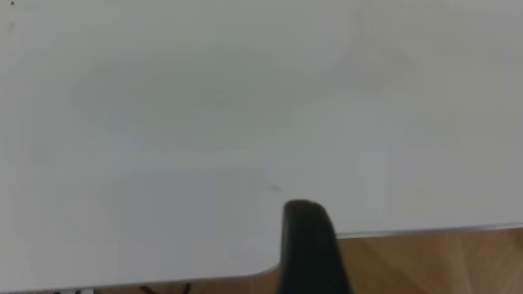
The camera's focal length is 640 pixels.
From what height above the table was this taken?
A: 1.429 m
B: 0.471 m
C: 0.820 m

B: 0.471 m

